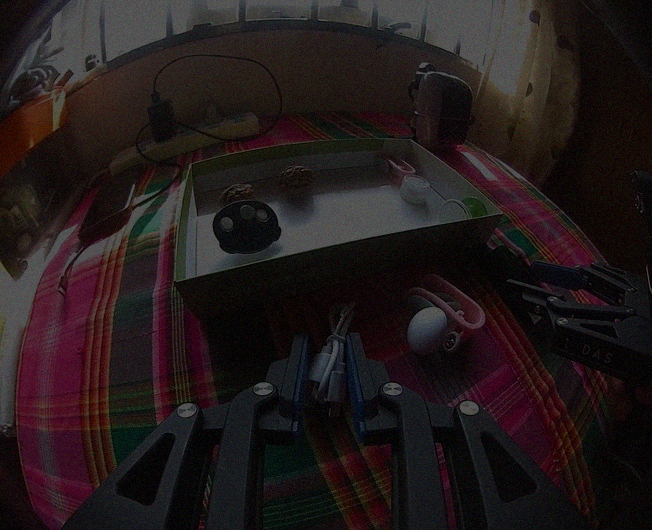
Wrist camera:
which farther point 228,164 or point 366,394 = Point 228,164.
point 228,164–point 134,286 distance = 0.14m.
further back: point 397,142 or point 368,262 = Point 397,142.
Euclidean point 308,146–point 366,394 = 0.22m.
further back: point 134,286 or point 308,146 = Point 308,146.
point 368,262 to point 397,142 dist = 0.18m.
